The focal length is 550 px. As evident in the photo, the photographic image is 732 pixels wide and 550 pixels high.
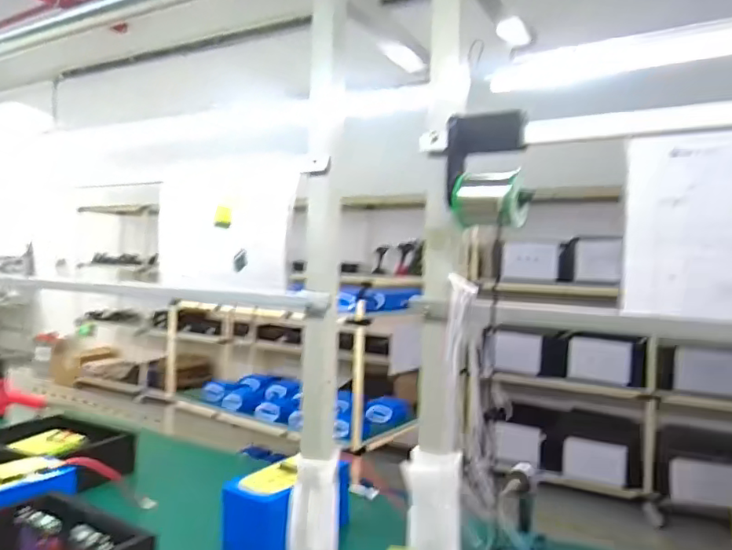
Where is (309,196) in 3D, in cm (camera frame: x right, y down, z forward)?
(-8.7, -12.1, 85.5)

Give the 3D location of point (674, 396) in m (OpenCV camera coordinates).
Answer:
(1.327, 0.522, 2.384)

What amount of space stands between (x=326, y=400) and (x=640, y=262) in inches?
19.09

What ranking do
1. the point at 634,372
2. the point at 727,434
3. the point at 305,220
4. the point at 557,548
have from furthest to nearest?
the point at 634,372 > the point at 727,434 > the point at 557,548 > the point at 305,220

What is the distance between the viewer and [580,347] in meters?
2.615

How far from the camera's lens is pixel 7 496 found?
109.2cm

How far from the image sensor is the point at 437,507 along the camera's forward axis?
70.5 centimetres

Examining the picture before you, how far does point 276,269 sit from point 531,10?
2.243ft

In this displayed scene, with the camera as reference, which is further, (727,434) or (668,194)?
(727,434)

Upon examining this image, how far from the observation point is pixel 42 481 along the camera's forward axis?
114.6cm

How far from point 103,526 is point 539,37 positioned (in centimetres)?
119.7

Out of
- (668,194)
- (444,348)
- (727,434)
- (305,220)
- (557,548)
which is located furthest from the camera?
(727,434)

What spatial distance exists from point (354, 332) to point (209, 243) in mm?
1124

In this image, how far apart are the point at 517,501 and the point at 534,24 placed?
932mm

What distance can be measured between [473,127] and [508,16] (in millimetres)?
499

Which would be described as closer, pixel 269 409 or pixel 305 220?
pixel 305 220

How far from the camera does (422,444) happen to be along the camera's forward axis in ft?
2.410

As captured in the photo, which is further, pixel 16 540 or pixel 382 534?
pixel 382 534

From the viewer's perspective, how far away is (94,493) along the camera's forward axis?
1288 millimetres

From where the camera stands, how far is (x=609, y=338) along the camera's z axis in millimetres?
2497

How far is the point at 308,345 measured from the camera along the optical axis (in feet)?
2.785

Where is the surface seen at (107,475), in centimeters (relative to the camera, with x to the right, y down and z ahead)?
(-60.9, 47.2, 130.3)

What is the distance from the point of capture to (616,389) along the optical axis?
2.589 metres
